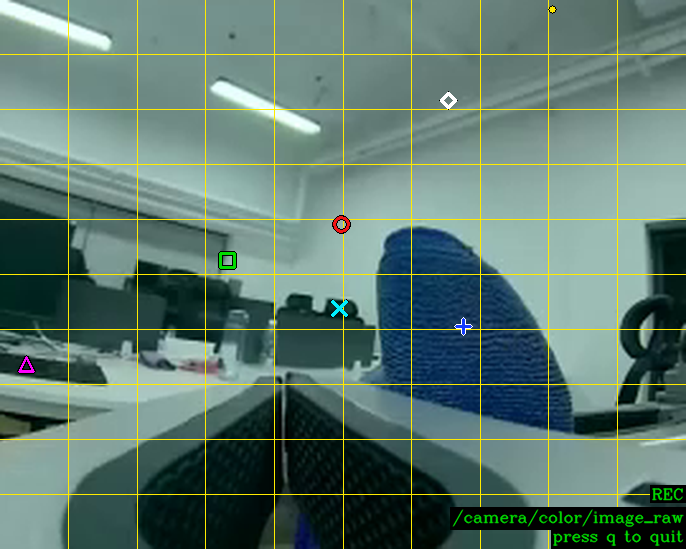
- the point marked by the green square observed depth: 473 centimetres
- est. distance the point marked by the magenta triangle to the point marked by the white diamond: 406 centimetres
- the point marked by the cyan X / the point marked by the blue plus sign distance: 366 centimetres
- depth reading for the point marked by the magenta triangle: 83 centimetres
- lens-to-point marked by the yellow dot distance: 242 centimetres
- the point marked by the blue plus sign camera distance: 13 centimetres
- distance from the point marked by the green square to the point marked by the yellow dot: 432 centimetres
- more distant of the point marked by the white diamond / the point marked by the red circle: the point marked by the red circle
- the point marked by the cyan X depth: 378 centimetres
